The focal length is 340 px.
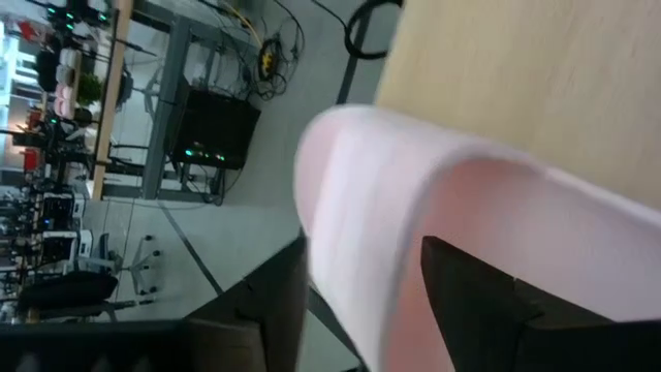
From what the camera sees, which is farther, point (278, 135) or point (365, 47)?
point (278, 135)

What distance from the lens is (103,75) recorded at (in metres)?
1.978

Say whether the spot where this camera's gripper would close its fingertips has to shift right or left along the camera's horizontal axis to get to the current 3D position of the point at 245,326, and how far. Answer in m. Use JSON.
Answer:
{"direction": "left", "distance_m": 0.025}

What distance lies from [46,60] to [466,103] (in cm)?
290.3

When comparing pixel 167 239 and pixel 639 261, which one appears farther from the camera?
pixel 167 239

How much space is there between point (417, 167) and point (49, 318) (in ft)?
12.962

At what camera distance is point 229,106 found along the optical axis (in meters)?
2.171

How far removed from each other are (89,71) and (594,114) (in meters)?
2.599

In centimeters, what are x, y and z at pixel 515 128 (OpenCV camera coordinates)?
(7.9, -2.6, 14.5)

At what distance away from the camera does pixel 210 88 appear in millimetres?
2309

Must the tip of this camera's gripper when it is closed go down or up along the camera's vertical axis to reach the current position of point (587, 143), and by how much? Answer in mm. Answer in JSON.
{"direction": "up", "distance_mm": 36}

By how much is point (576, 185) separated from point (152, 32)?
263.5 centimetres

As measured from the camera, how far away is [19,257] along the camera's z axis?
4.275 metres

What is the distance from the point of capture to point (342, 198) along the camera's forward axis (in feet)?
0.453

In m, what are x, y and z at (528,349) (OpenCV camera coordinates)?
(0.033, 0.027, 0.056)

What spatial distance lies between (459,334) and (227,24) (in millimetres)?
2759

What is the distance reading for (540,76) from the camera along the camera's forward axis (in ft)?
0.454

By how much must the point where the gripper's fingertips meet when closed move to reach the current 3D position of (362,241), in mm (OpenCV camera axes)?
(0, 0, 12)

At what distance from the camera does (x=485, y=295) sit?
68 mm

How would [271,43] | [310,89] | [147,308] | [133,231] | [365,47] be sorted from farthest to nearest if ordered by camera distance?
[133,231] > [147,308] > [271,43] > [310,89] > [365,47]

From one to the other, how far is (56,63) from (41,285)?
75.92 inches

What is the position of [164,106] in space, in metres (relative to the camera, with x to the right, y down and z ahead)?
(-1.036, -0.506, 2.044)

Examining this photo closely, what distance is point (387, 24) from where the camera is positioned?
144.1 centimetres

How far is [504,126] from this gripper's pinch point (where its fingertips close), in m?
0.090

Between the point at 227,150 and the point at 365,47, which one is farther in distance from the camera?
the point at 227,150

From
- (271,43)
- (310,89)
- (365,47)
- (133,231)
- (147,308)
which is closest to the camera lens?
(365,47)

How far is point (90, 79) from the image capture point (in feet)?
6.516
